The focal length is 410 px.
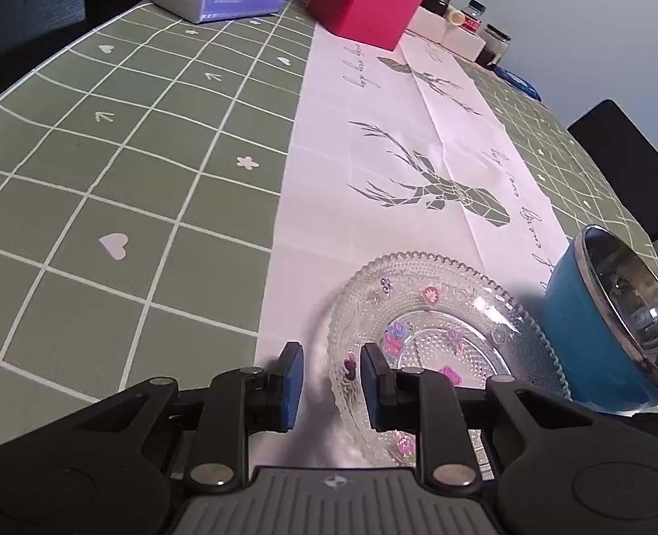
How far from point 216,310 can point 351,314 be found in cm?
6.3

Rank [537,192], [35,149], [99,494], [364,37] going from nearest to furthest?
1. [99,494]
2. [35,149]
3. [537,192]
4. [364,37]

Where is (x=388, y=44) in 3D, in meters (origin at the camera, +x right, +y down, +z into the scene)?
(0.087, -0.330, 0.545)

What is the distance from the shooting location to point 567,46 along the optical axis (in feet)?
2.68

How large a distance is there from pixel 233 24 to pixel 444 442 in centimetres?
46.6

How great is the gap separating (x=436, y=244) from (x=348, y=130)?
4.88 inches

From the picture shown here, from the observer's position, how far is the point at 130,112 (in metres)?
0.23

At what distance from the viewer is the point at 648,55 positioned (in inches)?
30.86

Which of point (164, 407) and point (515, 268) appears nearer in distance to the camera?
point (164, 407)

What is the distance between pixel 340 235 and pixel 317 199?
3.0cm

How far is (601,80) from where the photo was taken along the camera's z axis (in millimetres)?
867

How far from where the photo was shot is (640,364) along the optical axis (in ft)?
0.53

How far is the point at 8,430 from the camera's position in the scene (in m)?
0.10

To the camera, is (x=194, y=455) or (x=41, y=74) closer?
(x=194, y=455)

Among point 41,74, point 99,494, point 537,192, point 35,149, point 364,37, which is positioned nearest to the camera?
point 99,494

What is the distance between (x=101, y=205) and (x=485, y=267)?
24.2 centimetres

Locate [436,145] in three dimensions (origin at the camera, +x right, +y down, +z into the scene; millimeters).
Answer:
(104, -116, 375)

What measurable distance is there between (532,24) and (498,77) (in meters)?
0.20

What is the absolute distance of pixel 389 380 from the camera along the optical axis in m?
0.11

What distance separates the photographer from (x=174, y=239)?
0.607 feet

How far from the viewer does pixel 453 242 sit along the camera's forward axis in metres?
0.28

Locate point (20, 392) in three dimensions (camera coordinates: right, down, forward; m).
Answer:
(-0.110, 0.045, 0.112)

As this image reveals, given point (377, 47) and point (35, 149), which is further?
point (377, 47)
